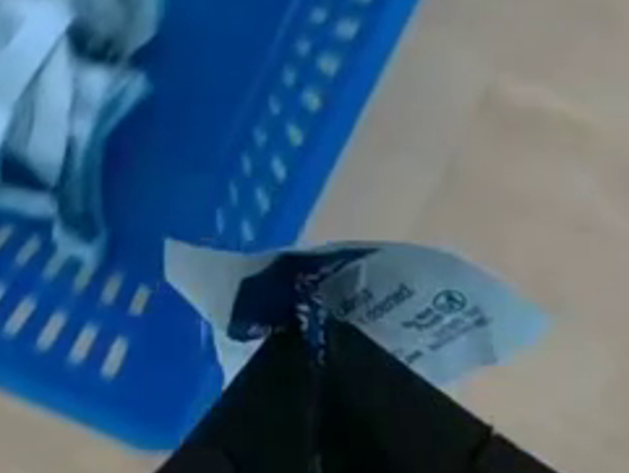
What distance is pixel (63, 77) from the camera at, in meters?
~0.162 m
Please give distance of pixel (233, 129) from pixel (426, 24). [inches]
~2.0 in
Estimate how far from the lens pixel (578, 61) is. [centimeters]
~19.8 cm
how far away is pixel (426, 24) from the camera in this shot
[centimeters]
~19.4 cm
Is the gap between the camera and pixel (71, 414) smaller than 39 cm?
yes
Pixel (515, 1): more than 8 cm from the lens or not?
yes
